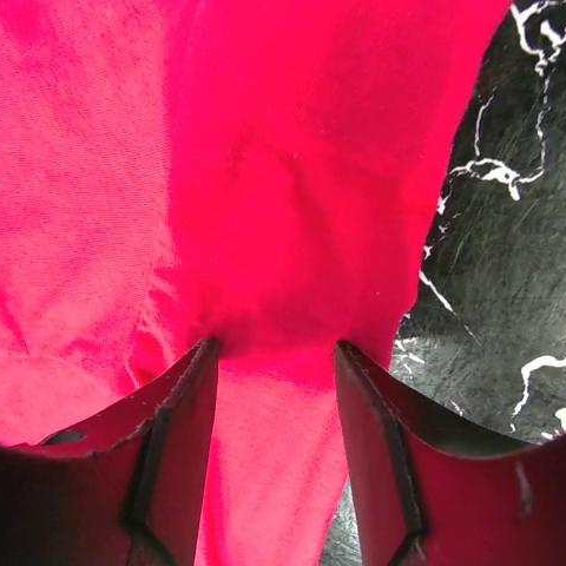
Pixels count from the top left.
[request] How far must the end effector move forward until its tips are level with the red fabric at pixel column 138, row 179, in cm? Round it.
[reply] about 3cm
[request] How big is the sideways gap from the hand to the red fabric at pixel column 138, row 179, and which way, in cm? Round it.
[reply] left by 4cm
